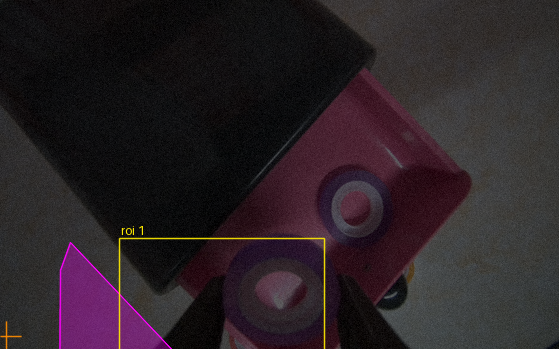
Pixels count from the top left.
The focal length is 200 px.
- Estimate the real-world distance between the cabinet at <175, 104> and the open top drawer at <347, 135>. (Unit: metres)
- approximately 0.118 m
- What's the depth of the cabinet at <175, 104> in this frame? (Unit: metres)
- approximately 0.108 m
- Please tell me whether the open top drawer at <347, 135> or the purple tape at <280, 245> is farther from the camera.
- the open top drawer
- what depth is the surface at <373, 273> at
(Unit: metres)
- approximately 0.129 m
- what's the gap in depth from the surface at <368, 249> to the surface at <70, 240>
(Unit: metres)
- approximately 0.150 m
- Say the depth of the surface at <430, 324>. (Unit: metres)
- approximately 0.260 m
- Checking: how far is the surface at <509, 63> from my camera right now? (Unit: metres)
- approximately 0.278 m
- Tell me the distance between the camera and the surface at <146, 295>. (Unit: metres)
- approximately 0.286 m
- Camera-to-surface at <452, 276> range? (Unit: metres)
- approximately 0.263 m
